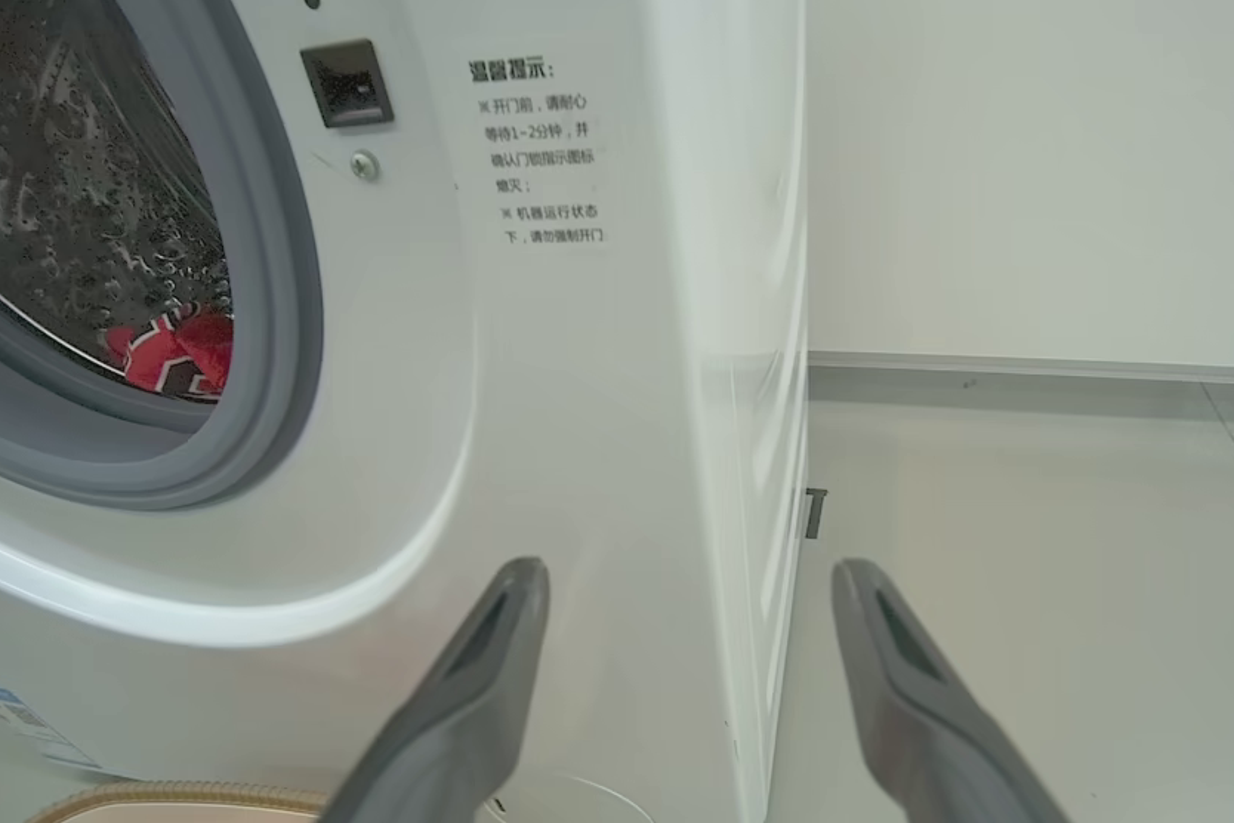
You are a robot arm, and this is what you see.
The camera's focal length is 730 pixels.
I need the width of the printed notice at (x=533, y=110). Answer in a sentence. The span of the printed notice at (x=533, y=110) from edge to edge is 3.2 cm.
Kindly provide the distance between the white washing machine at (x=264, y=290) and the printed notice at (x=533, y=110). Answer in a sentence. The segment joining the white washing machine at (x=264, y=290) and the printed notice at (x=533, y=110) has a length of 12.2 cm.
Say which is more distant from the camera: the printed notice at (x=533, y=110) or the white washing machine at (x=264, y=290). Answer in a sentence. Depth comparison of the printed notice at (x=533, y=110) and the white washing machine at (x=264, y=290): the farther is the white washing machine.
